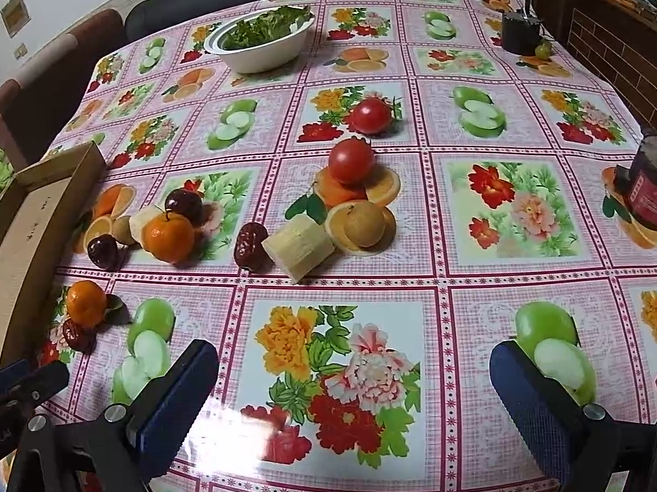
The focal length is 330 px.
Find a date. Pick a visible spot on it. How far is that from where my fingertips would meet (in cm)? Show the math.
Where the fingertips would meet: at (355, 338), depth ≈ 12.9 cm
Date: at (250, 244), depth ≈ 19.4 cm
Ahead = object depth − fingertip depth = 19.4 − 12.9 = 6.5 cm
Right of the fingertips ≈ -6.3 cm
Down from the fingertips ≈ -3.8 cm
Straight-line distance = √(ahead² + right² + down²) = √(6.5² + (-6.3)² + (-3.8)²) = 9.8 cm
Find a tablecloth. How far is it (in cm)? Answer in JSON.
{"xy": [476, 253], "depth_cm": 19.6}
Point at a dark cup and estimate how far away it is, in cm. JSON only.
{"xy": [520, 32], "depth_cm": 33.7}
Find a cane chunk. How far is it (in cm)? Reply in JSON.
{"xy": [298, 246], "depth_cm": 18.3}
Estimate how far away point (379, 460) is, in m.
0.13
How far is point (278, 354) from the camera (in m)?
0.17
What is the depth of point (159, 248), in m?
0.19
